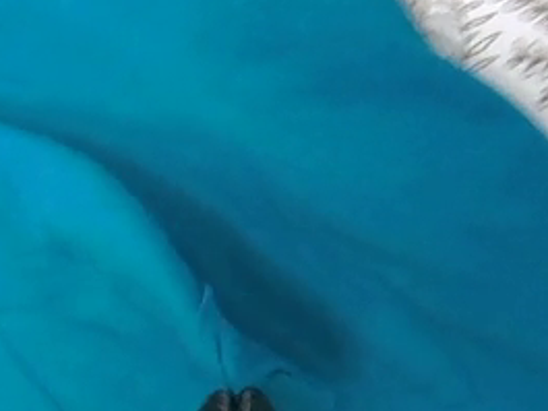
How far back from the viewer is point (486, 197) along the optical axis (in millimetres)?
209

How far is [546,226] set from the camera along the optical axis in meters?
0.207

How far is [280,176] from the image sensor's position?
224mm

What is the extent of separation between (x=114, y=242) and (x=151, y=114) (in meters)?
0.038

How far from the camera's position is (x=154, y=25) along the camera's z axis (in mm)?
229

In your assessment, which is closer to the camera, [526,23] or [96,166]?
[526,23]

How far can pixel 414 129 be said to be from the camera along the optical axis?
0.699 ft

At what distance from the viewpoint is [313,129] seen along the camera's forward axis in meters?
0.221

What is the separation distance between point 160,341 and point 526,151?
0.382 feet

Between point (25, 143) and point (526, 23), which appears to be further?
point (25, 143)

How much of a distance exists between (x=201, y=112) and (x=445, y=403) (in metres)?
0.104

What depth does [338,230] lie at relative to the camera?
22.1cm

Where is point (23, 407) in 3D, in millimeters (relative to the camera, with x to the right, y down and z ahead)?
(-83, 67, 260)

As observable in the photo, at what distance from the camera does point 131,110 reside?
235mm

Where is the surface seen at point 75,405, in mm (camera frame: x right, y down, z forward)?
(-64, 64, 252)

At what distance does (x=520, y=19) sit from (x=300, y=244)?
7.9cm

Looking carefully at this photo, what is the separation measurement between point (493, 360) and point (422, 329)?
0.020 m

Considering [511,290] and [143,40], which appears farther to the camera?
[143,40]

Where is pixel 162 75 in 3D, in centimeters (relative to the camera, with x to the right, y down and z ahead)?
(-3.1, -3.6, 23.1)

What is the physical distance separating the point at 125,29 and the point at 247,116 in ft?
0.139

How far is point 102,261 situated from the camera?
23.6 centimetres
